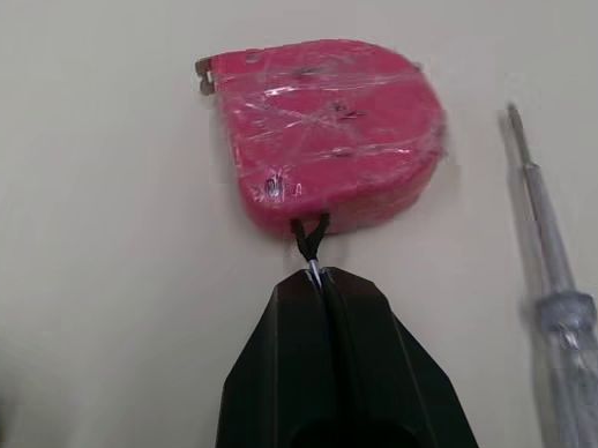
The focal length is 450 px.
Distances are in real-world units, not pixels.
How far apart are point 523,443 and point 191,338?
0.073 meters

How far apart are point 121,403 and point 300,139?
71 millimetres

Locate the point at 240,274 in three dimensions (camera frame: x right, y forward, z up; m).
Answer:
(-0.014, 0.110, -0.013)

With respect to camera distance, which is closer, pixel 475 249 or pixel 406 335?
pixel 406 335

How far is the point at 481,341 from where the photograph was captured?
10.1cm

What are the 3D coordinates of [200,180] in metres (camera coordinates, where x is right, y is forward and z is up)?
(-0.028, 0.125, 0.012)

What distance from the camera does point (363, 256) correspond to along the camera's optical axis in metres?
0.113

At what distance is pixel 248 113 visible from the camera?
113 millimetres

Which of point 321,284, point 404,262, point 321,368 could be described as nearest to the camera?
point 321,368

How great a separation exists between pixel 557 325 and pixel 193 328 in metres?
0.081

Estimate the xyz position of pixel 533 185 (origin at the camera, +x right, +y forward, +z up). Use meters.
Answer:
(0.063, 0.123, 0.010)

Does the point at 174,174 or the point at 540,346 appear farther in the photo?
the point at 174,174

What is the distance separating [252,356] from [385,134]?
0.206 ft

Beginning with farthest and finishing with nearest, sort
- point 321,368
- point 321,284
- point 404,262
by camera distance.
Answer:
point 404,262, point 321,284, point 321,368

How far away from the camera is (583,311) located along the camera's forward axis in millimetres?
99

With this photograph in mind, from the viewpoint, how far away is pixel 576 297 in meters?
0.100

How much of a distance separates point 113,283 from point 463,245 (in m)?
0.087

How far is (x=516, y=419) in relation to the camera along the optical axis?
3.63 inches

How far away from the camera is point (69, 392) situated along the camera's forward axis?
92 mm

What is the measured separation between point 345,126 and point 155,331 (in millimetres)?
65

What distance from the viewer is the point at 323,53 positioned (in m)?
0.123

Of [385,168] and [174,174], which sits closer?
[385,168]

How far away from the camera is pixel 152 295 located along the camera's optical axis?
10.5cm
